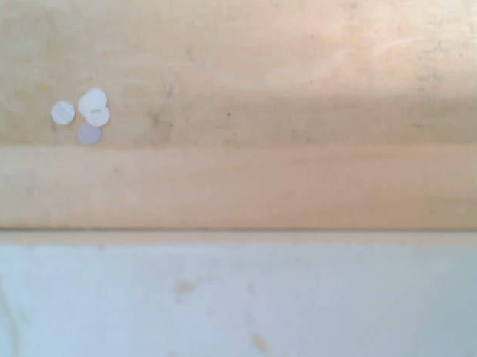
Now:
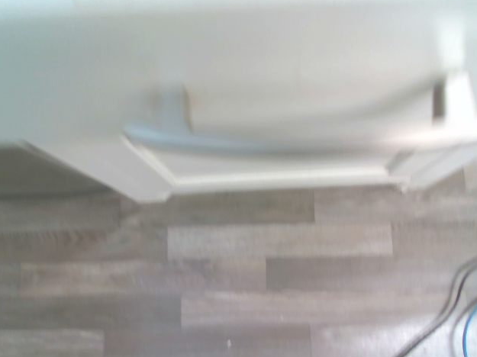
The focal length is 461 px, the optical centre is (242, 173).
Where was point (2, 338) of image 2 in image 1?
out of view
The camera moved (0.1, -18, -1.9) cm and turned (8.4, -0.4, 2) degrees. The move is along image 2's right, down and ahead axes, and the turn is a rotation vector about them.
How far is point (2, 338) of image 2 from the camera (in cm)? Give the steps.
Same point in image 1: out of view, so can't triangulate
Depth by eye ≈ 90.2 cm
